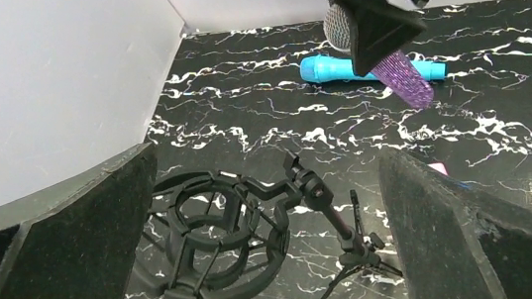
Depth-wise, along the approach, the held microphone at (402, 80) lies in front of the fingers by 7.8 in.
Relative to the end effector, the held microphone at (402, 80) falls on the right.
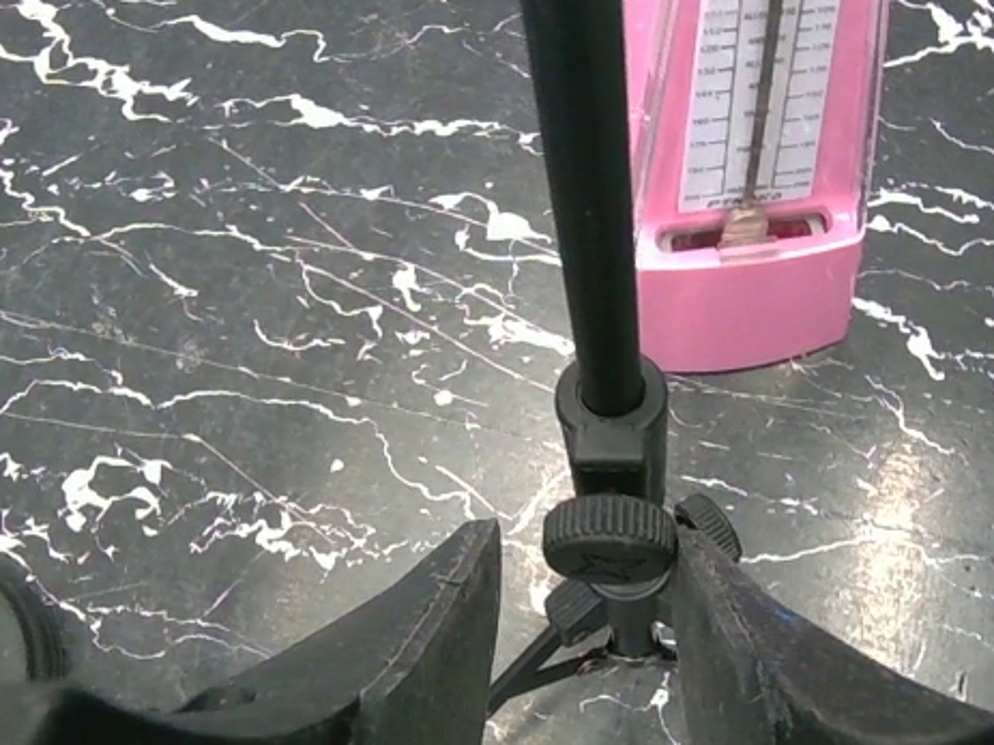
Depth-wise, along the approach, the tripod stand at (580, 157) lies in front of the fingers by 0.3 in.
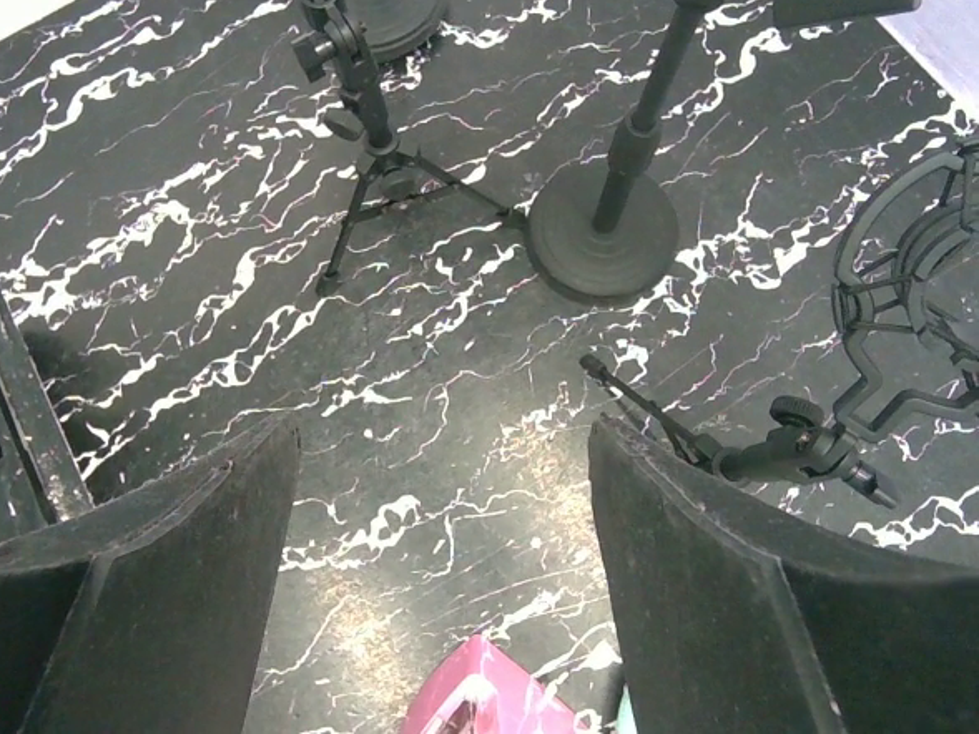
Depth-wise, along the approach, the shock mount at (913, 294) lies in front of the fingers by 2.6 in.
